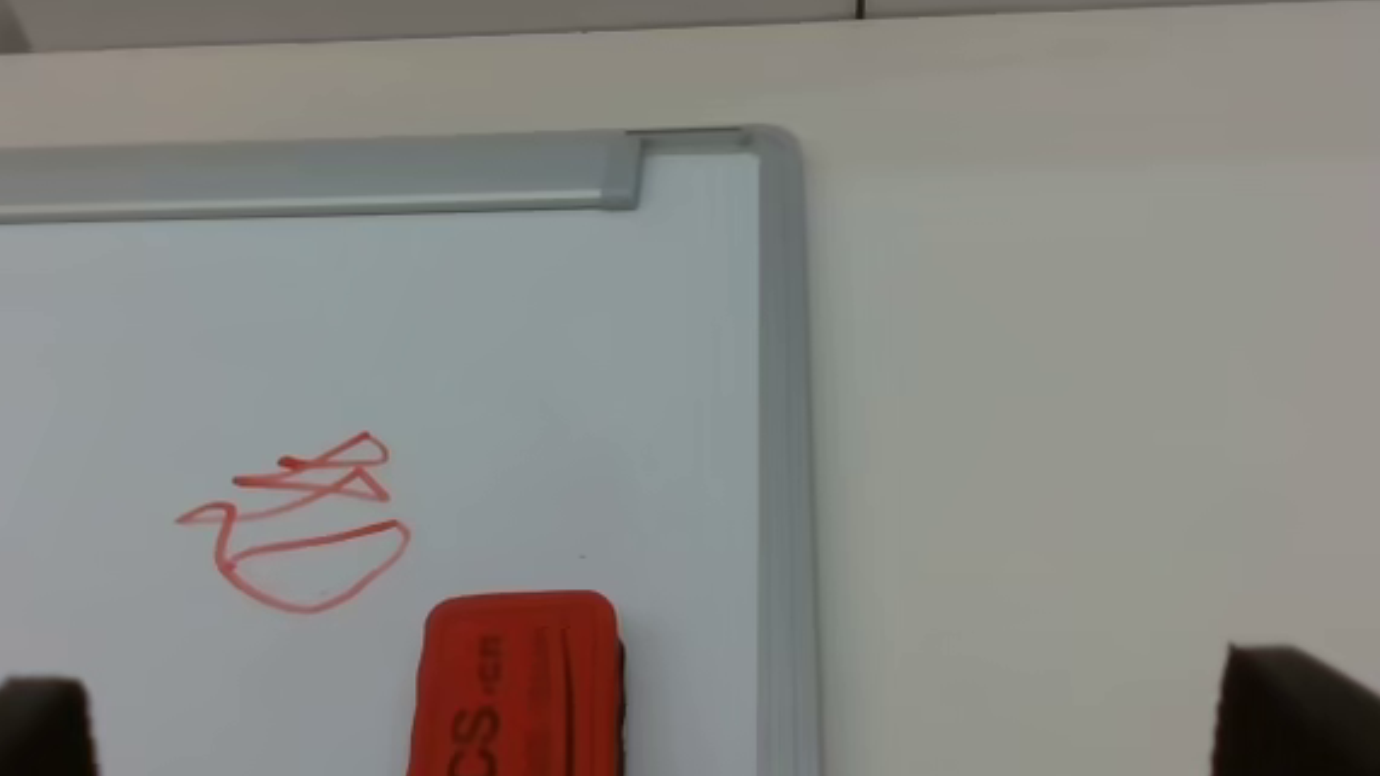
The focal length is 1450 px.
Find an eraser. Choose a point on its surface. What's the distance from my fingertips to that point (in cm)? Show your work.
Where the fingertips would meet: pixel (662, 741), depth ≈ 12.0 cm
Eraser: pixel (501, 769), depth ≈ 38.7 cm
Forward = object depth − fingertip depth = 38.7 − 12.0 = 26.7 cm
Right of the fingertips ≈ -3.2 cm
Down from the fingertips ≈ 7.6 cm
Total distance = √(forward² + right² + down²) = √(26.7² + (-3.2)² + 7.6²) = 27.9 cm
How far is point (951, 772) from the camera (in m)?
0.402
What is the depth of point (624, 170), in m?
0.595
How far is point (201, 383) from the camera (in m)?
0.538
